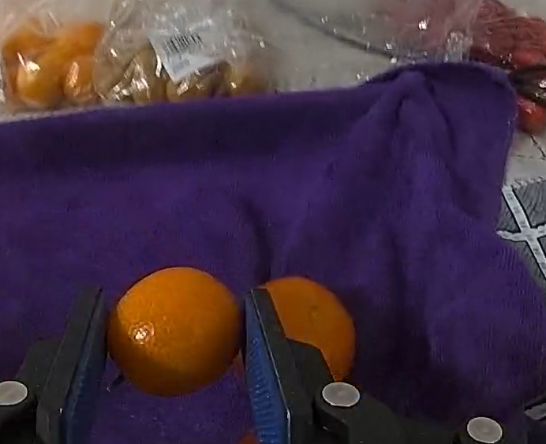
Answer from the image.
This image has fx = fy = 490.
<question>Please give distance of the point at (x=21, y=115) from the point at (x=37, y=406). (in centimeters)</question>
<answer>27.8 cm</answer>
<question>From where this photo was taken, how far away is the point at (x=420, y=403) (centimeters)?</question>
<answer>14.4 cm</answer>
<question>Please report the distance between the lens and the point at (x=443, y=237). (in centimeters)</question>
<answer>16.2 cm</answer>
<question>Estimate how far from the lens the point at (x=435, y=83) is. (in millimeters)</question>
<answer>225 mm</answer>
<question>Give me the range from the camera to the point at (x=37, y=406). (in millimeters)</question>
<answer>72 mm</answer>
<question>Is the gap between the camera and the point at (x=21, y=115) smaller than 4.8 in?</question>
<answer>no</answer>
